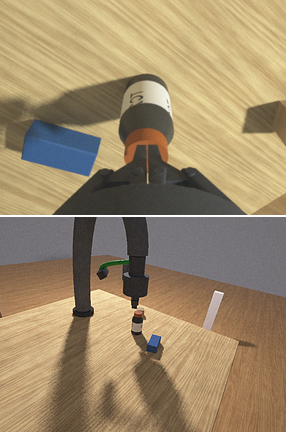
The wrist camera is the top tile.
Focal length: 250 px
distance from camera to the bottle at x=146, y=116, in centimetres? 17.5 centimetres from the camera.
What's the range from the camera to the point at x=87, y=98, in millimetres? The depth is 245 millimetres.
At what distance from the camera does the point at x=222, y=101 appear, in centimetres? That's 24.5 centimetres.
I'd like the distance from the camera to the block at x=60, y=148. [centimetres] Its depth is about 24.3 centimetres.
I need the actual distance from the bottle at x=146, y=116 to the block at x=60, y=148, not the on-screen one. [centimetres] About 11.2 centimetres.
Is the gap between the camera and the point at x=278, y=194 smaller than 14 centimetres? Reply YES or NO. NO
